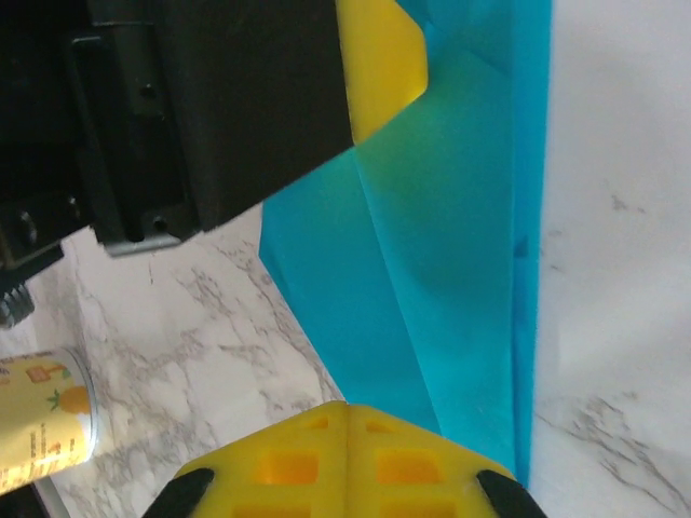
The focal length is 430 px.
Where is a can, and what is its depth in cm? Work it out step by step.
Position in the image: (43, 421)
Endpoints: (48, 352), (48, 475)
Span in pixels = 475 - 352 = 123 px
Physical span ≈ 6.8 cm
Distance from the camera = focal length * physical span / span in pixels = 430 * 6.8 / 123 = 23.8 cm
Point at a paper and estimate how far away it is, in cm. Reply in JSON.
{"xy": [432, 270], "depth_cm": 11.9}
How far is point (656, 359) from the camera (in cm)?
8.9
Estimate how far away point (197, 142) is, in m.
0.08
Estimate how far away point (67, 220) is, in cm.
7.9
